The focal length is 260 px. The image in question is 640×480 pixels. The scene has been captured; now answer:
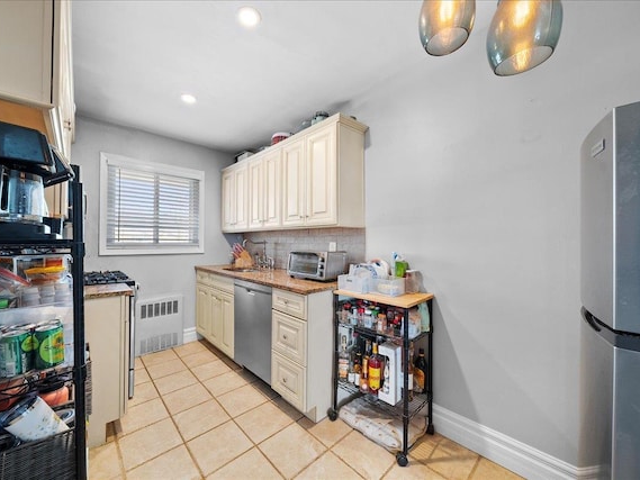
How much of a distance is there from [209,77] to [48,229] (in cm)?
174

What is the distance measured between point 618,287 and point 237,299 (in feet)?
7.98

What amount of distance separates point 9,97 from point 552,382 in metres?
2.56

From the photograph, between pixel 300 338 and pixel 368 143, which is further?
pixel 368 143

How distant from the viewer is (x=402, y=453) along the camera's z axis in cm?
158

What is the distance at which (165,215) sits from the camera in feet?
10.4

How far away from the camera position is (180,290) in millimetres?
3194

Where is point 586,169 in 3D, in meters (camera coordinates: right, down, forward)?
(1.02, -0.27, 1.07)

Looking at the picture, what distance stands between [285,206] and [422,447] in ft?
7.16

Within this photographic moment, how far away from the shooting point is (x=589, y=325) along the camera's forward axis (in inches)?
39.6

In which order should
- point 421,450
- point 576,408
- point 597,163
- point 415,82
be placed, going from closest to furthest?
point 597,163, point 576,408, point 421,450, point 415,82

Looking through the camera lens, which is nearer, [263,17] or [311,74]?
[263,17]

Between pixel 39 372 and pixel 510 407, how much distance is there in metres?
2.19

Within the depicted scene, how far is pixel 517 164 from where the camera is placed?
1569mm

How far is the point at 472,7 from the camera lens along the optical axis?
2.54ft

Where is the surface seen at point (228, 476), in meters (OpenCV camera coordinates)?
(-0.51, 1.31, 1.43)

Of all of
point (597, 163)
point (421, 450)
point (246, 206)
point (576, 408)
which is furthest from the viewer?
point (246, 206)

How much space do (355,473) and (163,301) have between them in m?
2.64

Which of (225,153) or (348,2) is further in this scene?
(225,153)

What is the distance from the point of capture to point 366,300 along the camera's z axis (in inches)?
75.4

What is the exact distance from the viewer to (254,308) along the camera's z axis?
231 centimetres

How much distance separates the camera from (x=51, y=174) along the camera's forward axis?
2.61 ft

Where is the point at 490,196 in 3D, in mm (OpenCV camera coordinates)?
(1030, -267, 1656)
